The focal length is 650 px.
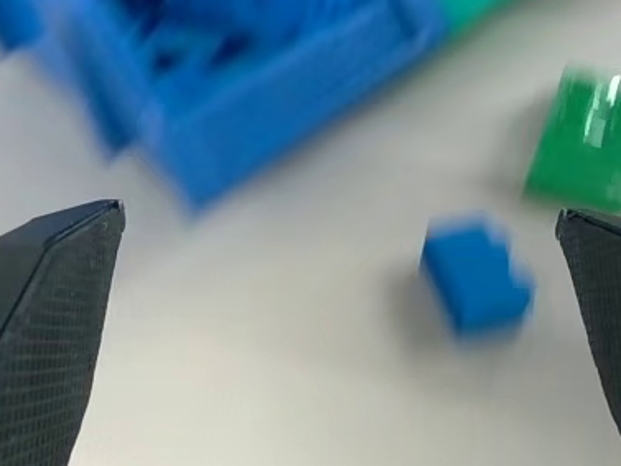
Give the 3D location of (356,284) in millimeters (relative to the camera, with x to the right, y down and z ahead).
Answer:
(13, 15, 194)

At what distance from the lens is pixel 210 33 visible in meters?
0.248

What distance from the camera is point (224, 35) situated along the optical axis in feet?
0.813

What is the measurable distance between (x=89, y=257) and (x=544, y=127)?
181 millimetres

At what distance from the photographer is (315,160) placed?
0.228m

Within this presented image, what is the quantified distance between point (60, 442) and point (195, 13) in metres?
0.218

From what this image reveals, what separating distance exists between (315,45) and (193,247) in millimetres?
75

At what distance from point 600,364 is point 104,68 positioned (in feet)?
0.493

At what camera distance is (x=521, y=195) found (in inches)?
8.36

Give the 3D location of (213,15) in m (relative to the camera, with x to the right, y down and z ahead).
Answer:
(-0.040, -0.089, 0.260)

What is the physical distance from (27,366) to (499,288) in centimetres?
13.9

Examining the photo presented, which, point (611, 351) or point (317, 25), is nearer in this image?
point (611, 351)

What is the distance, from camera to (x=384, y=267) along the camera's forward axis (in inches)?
7.73

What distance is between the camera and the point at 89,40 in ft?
0.581

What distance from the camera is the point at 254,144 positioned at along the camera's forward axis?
196mm

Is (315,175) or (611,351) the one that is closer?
(611,351)

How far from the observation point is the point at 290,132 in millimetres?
202

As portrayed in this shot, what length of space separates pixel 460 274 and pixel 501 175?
0.051 meters

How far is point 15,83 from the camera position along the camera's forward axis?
26.3 cm

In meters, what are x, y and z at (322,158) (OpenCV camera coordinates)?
(0.004, -0.026, 0.227)
